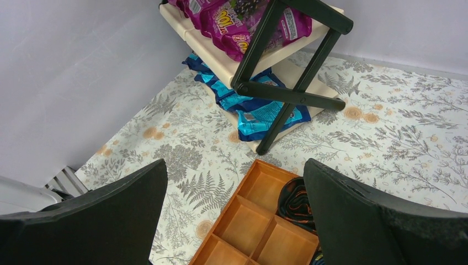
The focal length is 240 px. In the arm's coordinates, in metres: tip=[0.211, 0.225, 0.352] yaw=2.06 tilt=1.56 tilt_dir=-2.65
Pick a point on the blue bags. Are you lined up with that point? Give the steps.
Blue bags: at (259, 113)
Where the gripper would land if lowered vertically: below the picture
Gap right in the picture ~ -0.026 m
Gap up in the picture ~ 0.309 m
Picture right, in the arm's axes = (cos(yaw), sin(yaw)) = (cos(2.06), sin(2.06)) = (-0.470, 0.883)
Picture up, in the arm's axes = (-sin(yaw), cos(yaw)) = (-0.883, -0.470)
Move = gap right * picture right + gap up * picture up = -0.026 * (-0.470, 0.883) + 0.309 * (-0.883, -0.470) = (-0.261, -0.168) m
Goal = tip + move = (0.211, 0.225) + (-0.261, -0.168) = (-0.050, 0.057) m
Length of the move = sqrt((-0.261)**2 + (-0.168)**2) = 0.310 m
Lined up (within 0.02 m)? 0.310 >= 0.02, so no
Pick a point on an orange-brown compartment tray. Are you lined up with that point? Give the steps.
Orange-brown compartment tray: at (243, 226)
Where the gripper would land if lowered vertically: below the picture
Gap right in the picture ~ -0.087 m
Gap up in the picture ~ 0.076 m
Picture right, in the arm's axes = (cos(yaw), sin(yaw)) = (cos(2.06), sin(2.06)) = (-0.470, 0.883)
Picture up, in the arm's axes = (-sin(yaw), cos(yaw)) = (-0.883, -0.470)
Move = gap right * picture right + gap up * picture up = -0.087 * (-0.470, 0.883) + 0.076 * (-0.883, -0.470) = (-0.026, -0.113) m
Goal = tip + move = (0.211, 0.225) + (-0.026, -0.113) = (0.185, 0.112) m
Length of the move = sqrt((-0.026)**2 + (-0.113)**2) = 0.116 m
Lined up (within 0.02 m)? 0.116 >= 0.02, so no
